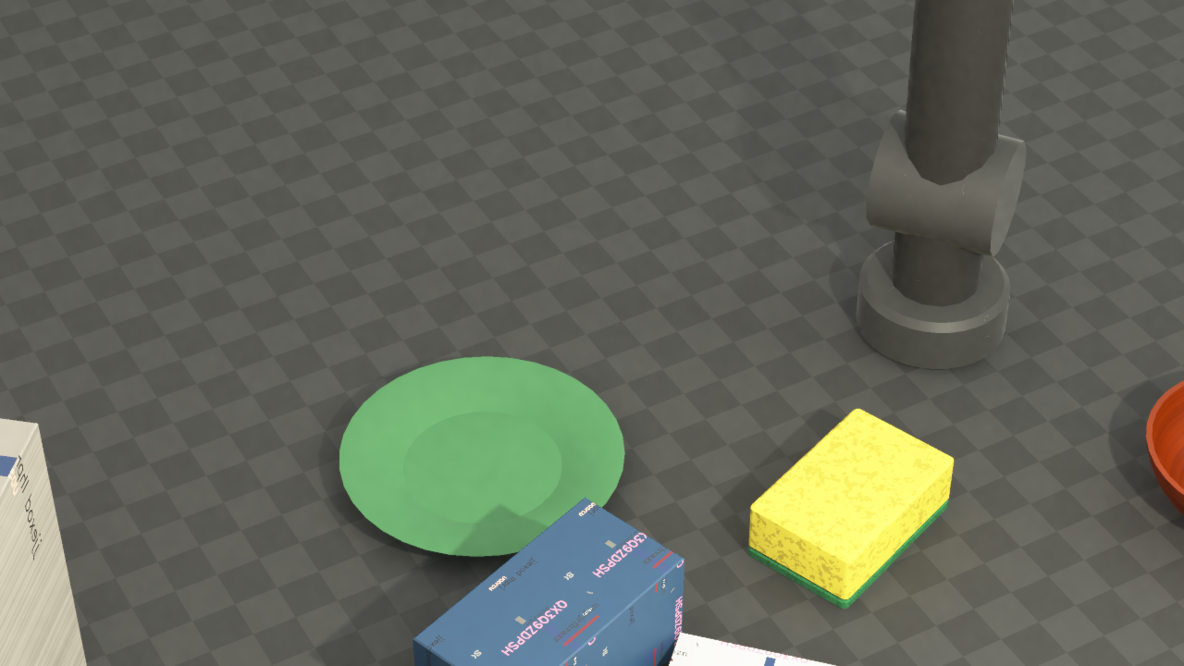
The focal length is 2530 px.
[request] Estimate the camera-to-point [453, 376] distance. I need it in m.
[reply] 1.40 m
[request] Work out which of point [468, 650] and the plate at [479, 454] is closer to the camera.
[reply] point [468, 650]
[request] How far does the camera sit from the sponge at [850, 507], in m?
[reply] 1.29 m
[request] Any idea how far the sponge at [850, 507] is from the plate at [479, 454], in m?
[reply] 0.21 m
